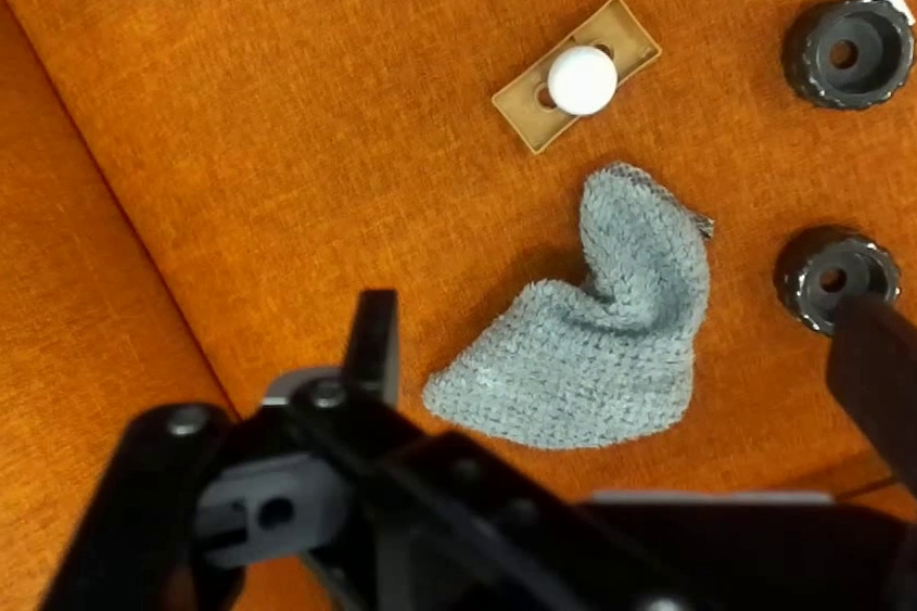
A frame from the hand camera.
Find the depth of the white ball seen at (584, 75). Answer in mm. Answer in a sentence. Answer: Along the camera's viewing axis, the white ball seen at (584, 75) is 419 mm out.
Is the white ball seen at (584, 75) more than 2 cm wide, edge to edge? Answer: Yes
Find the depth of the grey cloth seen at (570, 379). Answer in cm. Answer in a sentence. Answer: The estimated depth of the grey cloth seen at (570, 379) from the camera is 42.4 cm.
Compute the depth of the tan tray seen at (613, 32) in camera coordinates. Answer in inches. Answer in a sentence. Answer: The tan tray seen at (613, 32) appears at a camera distance of 17.7 in.
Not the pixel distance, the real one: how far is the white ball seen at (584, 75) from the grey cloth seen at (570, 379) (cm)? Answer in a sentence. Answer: The distance from the white ball seen at (584, 75) to the grey cloth seen at (570, 379) is 16.1 cm.
